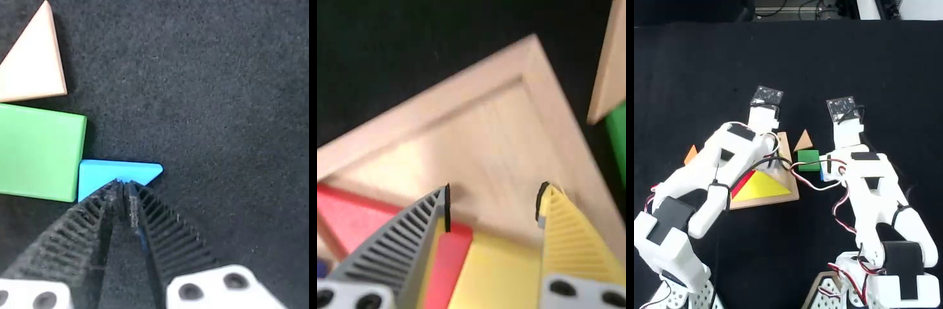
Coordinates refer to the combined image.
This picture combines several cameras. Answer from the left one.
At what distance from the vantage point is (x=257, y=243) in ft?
0.453

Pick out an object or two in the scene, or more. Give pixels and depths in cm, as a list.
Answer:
- blue triangle [118, 174]: 12.4 cm

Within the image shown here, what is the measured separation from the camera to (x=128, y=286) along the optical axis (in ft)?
0.450

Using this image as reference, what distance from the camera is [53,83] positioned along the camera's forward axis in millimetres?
119

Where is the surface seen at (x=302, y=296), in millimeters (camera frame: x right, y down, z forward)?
(73, 70, 142)

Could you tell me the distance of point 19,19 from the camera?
0.123 metres

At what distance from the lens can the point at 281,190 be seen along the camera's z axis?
5.36 inches

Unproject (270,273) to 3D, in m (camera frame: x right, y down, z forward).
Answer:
(0.056, 0.058, 0.140)

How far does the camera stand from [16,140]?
11.8 cm

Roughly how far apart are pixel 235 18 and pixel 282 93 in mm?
39

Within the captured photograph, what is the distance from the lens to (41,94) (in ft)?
0.391

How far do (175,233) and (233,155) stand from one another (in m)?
0.054

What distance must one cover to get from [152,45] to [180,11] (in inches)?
0.73

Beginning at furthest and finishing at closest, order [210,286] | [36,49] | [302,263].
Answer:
1. [302,263]
2. [36,49]
3. [210,286]

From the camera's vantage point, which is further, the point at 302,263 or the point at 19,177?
the point at 302,263

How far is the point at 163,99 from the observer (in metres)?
0.129

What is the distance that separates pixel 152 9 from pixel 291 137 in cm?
8.4

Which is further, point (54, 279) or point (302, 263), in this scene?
point (302, 263)
